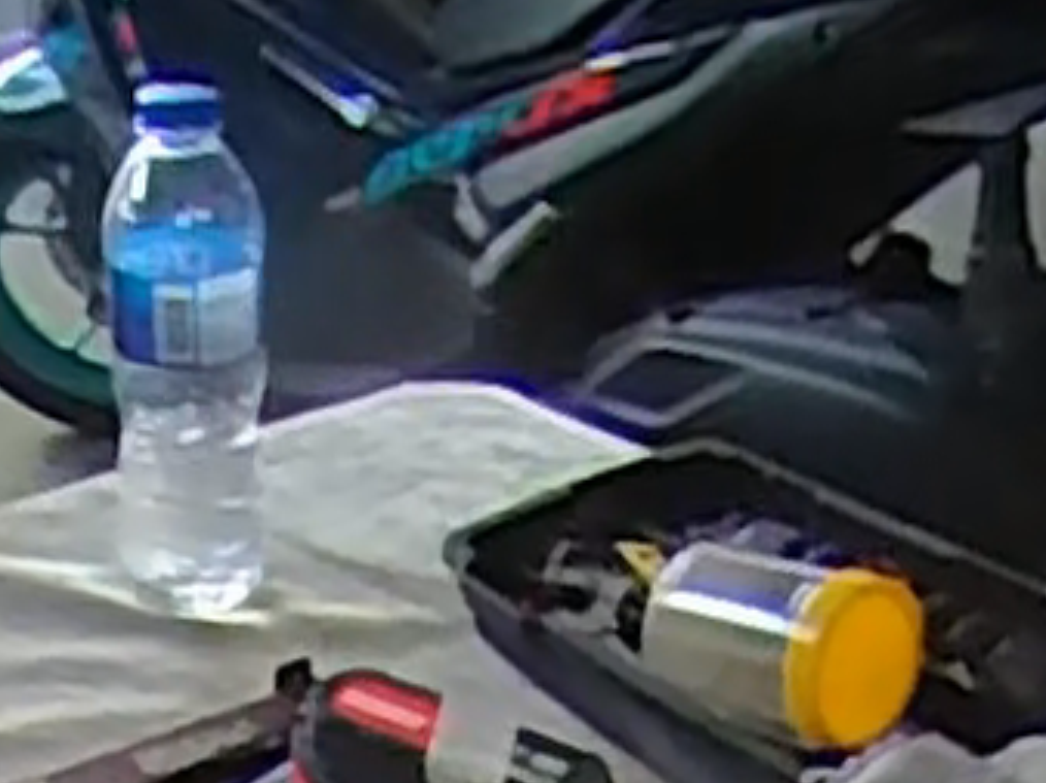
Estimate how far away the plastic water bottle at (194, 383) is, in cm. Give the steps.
Endpoints: (183, 83), (183, 615)
Physical size ~ 21.5 cm
Size in pixels = 615 - 83 = 532 px
Focal length ~ 2210 px
Distance from the camera = focal length * physical size / size in pixels = 2210 * 21.5 / 532 = 89.3 cm
